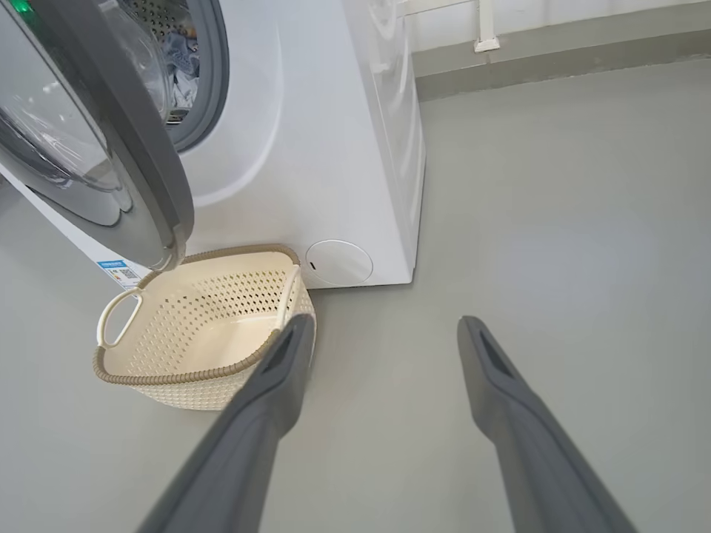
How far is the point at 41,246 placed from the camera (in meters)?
1.11

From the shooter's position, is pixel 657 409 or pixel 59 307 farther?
pixel 59 307

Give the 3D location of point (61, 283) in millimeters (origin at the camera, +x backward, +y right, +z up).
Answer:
(-932, -734, -43)

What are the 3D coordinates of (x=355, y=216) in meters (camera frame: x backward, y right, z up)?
(-0.499, 0.001, 0.068)

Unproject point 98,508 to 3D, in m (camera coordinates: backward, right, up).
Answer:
(-0.482, -0.337, -0.318)

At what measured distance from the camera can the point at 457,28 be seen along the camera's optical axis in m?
1.07

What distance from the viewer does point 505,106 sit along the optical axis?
98.6 centimetres

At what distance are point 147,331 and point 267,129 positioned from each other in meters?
0.37

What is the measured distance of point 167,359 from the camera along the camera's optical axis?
0.60m

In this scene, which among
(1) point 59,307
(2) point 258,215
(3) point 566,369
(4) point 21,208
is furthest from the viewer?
(4) point 21,208

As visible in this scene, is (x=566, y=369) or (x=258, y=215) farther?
(x=258, y=215)

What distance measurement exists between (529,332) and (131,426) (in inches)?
23.75

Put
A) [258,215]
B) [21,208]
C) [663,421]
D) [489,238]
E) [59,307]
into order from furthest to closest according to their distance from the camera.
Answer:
[21,208] → [59,307] → [489,238] → [258,215] → [663,421]

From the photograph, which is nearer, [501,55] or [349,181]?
[349,181]

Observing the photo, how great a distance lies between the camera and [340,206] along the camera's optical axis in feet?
1.61

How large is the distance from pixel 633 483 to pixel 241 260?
0.56 meters

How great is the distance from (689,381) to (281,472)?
48.9 centimetres

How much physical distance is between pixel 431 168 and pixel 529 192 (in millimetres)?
240

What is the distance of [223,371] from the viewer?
0.41 m

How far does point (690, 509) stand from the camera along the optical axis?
0.31 m

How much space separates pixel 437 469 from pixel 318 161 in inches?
14.97

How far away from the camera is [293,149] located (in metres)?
0.44

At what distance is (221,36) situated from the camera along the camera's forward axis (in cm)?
37.3
